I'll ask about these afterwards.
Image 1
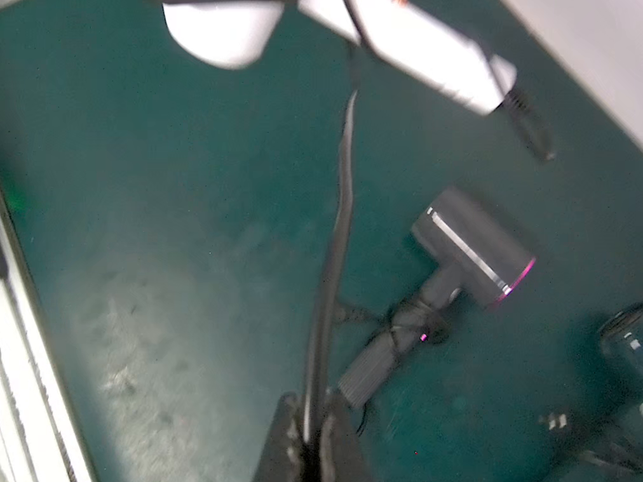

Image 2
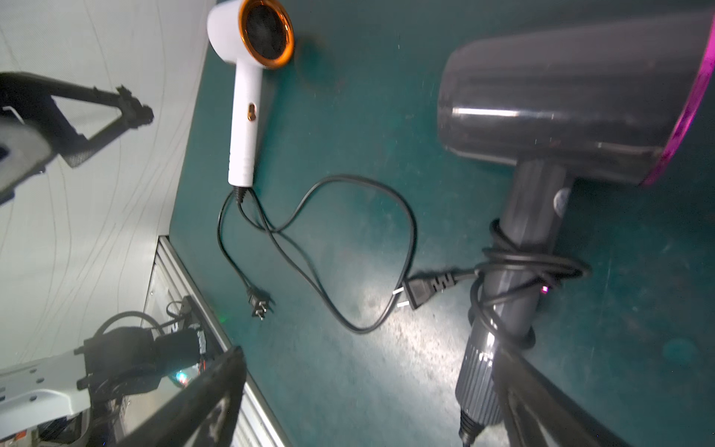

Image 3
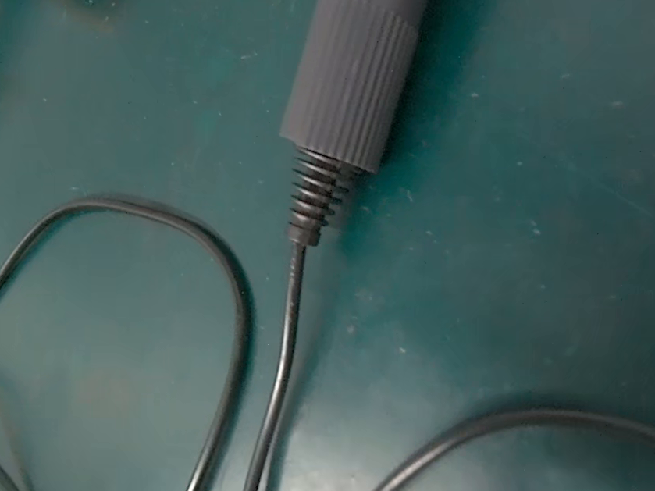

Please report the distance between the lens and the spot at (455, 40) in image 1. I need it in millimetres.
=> Looks like 278 millimetres.
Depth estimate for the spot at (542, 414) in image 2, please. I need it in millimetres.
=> Depth: 65 millimetres.
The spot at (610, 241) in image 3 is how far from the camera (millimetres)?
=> 143 millimetres, roughly.
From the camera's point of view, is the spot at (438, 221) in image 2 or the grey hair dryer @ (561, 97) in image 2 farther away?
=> I think the spot at (438, 221) in image 2.
